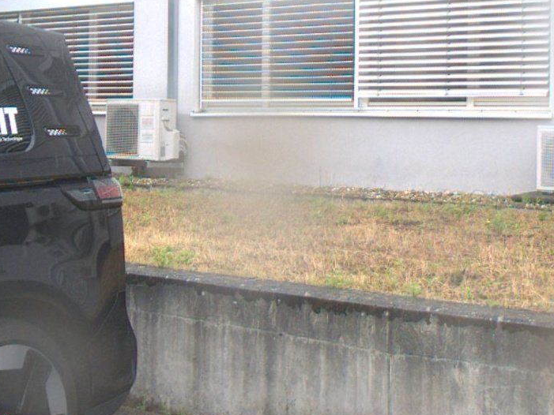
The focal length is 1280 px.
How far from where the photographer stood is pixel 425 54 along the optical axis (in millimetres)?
12031

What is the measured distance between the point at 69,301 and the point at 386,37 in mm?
8224

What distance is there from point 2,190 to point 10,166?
0.34ft

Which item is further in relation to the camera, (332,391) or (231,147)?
(231,147)

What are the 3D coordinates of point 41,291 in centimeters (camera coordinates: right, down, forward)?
(-89, 30, 482)

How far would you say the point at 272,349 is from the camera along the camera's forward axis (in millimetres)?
6119

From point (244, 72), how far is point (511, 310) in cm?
1045

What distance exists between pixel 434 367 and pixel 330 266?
1.48 meters

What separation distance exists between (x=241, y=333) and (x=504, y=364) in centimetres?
147

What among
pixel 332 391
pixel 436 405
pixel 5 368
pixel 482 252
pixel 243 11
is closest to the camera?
pixel 5 368

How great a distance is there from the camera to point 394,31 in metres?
12.3

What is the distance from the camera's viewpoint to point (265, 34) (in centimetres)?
1329

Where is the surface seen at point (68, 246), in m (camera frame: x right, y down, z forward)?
(-0.81, 0.14, 4.94)

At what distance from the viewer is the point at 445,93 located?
39.0ft

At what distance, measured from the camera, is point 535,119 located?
1125 centimetres

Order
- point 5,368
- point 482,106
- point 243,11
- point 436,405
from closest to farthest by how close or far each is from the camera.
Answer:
point 5,368 < point 436,405 < point 482,106 < point 243,11

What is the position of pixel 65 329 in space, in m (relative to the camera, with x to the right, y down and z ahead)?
(-0.84, 0.46, 5.07)

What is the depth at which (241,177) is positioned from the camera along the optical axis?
13.5 m

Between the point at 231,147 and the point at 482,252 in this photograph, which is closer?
the point at 482,252

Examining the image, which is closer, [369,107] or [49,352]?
[49,352]

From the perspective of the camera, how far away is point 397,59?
491 inches

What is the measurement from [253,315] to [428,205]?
4578 mm

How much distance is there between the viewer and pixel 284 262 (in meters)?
7.02
